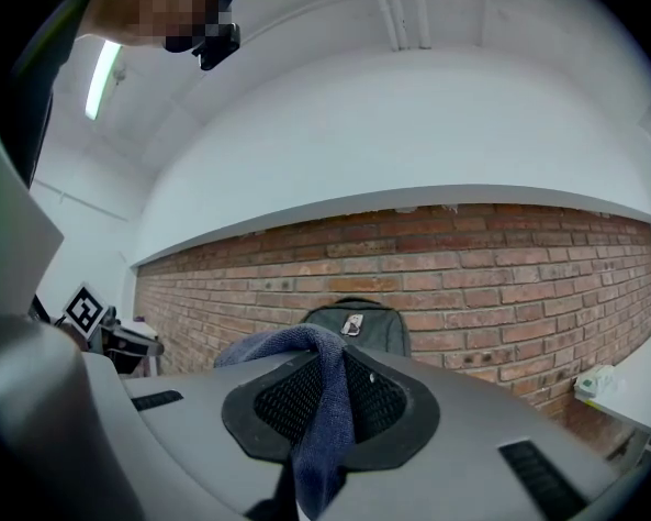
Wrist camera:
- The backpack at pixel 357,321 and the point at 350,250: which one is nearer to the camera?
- The backpack at pixel 357,321 is closer.
